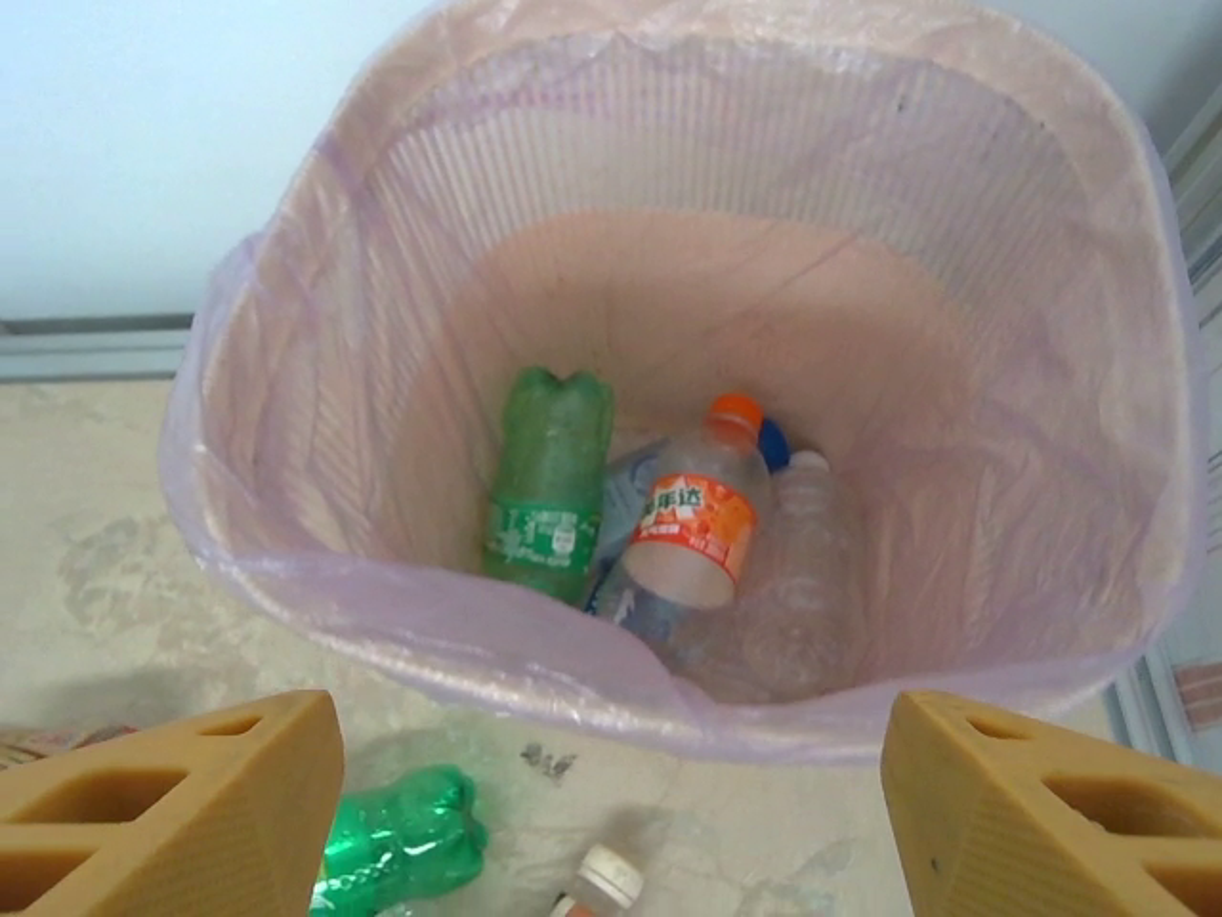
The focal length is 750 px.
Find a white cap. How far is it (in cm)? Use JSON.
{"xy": [604, 868], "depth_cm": 37.8}
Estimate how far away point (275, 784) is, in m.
0.078
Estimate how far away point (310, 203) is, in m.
0.229
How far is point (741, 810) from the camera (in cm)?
41.3
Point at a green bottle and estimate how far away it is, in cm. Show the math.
Position in the image: (545, 514)
Edges: (496, 475), (600, 491)
Size in pixels = sqrt((600 - 496)^2 + (491 - 475)^2) = 105 px
Physical size ≈ 5.4 cm
Depth = focal length * physical size / size in pixels = 750 * 5.4 / 105 = 38.6 cm
